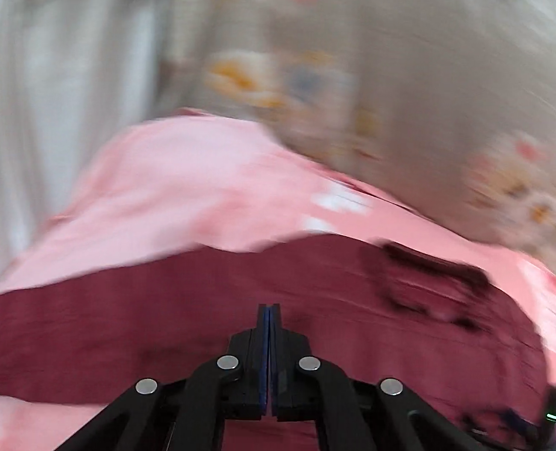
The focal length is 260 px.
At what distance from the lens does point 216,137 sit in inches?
17.54

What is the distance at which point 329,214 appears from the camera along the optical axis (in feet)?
1.476

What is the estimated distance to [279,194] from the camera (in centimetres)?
43.6

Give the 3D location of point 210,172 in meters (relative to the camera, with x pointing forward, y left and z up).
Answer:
(0.390, 0.103, 0.083)

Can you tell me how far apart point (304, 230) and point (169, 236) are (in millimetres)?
203

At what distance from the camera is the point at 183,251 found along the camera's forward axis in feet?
1.015

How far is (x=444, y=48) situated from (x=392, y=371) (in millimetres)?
473

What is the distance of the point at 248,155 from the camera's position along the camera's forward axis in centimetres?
44.9

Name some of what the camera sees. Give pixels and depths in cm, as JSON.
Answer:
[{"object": "blanket", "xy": [167, 187], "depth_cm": 36.8}, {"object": "jacket", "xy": [313, 290], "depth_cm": 30.2}]

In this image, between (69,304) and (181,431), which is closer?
(181,431)

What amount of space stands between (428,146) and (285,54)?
31.3 cm

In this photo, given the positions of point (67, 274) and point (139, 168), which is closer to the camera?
point (67, 274)

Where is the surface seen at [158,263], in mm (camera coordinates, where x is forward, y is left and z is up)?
(288, 142, -43)

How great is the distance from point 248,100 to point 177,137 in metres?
0.176

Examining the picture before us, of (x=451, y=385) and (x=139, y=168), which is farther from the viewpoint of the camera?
(x=139, y=168)

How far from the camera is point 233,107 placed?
51.9 centimetres

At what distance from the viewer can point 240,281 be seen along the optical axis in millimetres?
291

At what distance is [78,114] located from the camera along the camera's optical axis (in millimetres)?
309
